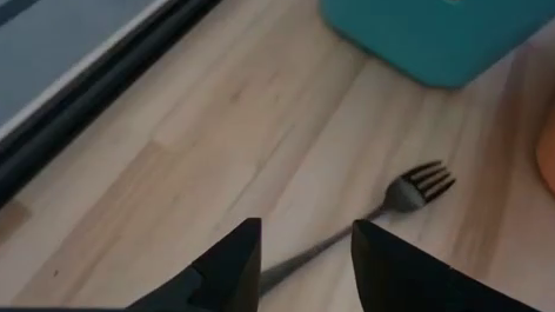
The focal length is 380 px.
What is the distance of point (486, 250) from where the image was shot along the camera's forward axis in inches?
9.99

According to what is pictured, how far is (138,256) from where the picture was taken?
0.697 ft

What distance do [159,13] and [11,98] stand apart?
45.28 inches

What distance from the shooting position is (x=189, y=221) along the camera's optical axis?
22.7 cm

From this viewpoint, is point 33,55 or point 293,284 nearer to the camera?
point 293,284

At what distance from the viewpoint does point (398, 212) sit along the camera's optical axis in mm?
254

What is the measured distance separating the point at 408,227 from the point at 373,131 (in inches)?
3.01

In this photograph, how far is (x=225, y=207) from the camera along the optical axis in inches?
9.29

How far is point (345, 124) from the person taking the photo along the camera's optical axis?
0.28m

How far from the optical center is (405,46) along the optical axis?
0.958ft

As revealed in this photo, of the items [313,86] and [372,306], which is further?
[313,86]

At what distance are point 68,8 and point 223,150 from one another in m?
1.44

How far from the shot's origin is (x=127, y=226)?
8.64 inches

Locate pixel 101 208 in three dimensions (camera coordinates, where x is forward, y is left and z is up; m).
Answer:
(0.222, 0.103, -0.031)

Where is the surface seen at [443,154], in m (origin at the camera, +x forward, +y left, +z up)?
(0.288, -0.126, 0.001)

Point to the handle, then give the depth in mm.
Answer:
(295,263), 226 mm

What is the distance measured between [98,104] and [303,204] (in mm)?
149

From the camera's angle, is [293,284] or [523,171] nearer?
[293,284]
